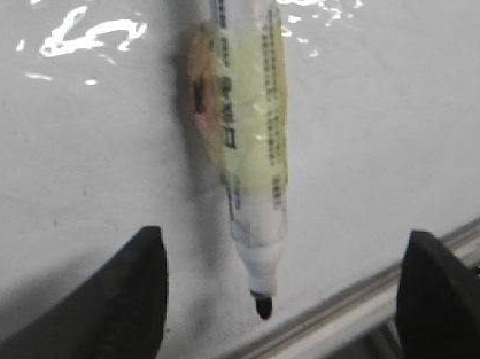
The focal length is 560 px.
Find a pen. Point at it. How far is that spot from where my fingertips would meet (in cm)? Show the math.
Where the fingertips would meet: at (287, 268), depth ≈ 11.6 cm
Pen: at (235, 59), depth ≈ 13.2 cm
Ahead = object depth − fingertip depth = 13.2 − 11.6 = 1.6 cm
Right of the fingertips ≈ -1.2 cm
Down from the fingertips ≈ -4.4 cm
Straight-line distance = √(ahead² + right² + down²) = √(1.6² + (-1.2)² + (-4.4)²) = 4.8 cm
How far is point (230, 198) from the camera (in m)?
0.147
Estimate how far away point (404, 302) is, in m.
0.110
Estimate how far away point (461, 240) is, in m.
0.248
